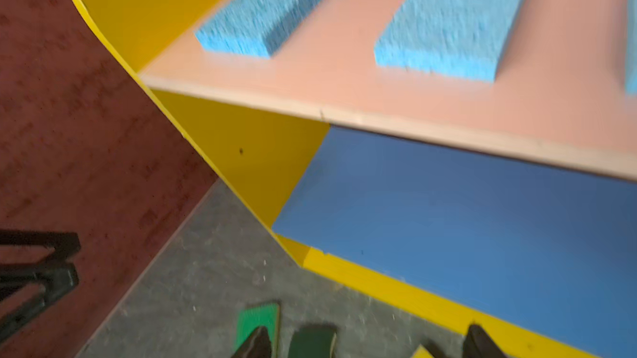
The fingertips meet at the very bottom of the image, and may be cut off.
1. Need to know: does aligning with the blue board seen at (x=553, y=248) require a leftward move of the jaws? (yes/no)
no
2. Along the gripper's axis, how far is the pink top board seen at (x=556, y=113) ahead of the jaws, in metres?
0.090 metres forward.
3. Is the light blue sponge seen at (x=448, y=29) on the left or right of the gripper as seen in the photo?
That's right.
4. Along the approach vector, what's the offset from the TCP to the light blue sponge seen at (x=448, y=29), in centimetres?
Estimated 14.4 centimetres.
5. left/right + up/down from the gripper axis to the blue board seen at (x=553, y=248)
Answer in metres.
Move the gripper 0.220 metres right and 0.158 metres down.
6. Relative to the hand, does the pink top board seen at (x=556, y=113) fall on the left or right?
From what I can see, right.
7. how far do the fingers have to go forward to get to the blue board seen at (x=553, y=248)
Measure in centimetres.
23.3 centimetres in the pointing direction.
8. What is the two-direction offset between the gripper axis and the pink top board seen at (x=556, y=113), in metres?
It's 0.094 metres right and 0.039 metres up.
